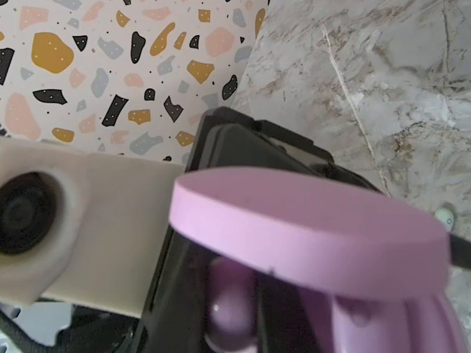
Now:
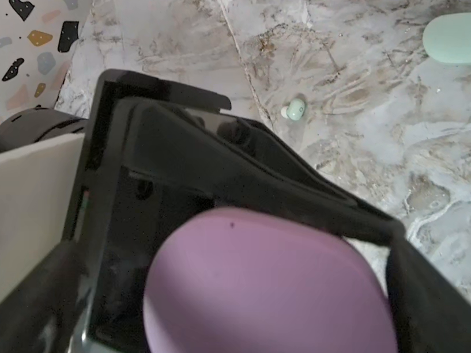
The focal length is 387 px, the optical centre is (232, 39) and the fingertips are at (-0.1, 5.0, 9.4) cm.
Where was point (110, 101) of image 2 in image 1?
[206, 131]
